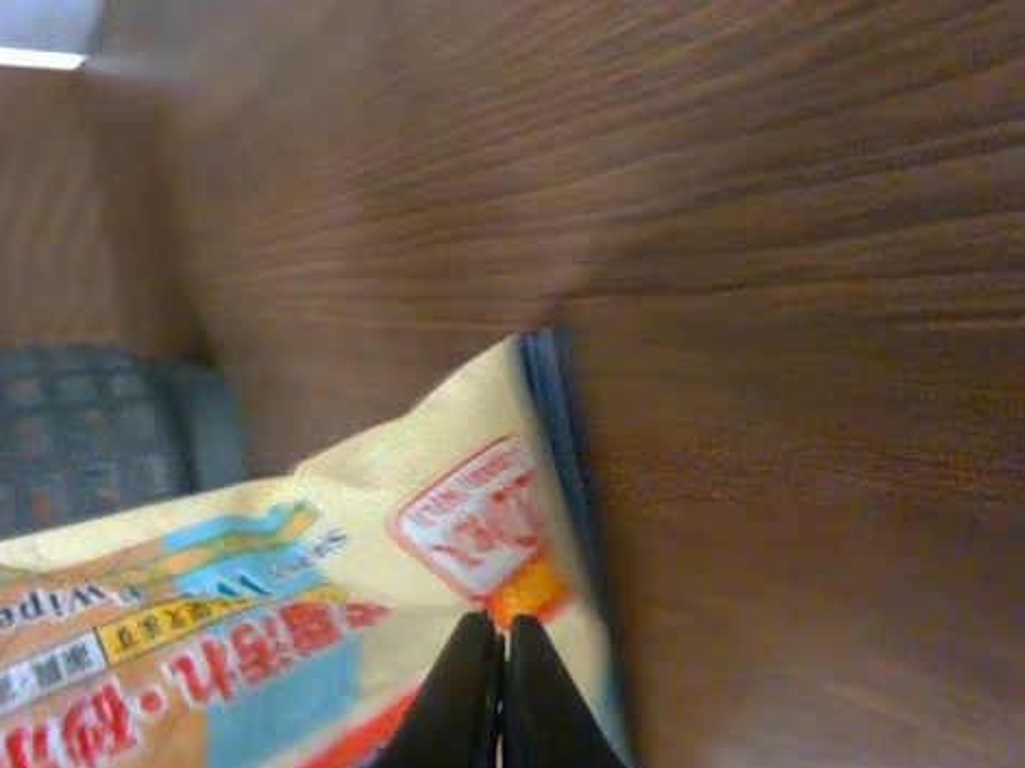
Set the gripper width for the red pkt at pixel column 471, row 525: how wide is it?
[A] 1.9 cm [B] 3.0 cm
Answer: [B] 3.0 cm
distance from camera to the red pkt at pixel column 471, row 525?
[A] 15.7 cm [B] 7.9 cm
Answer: [A] 15.7 cm
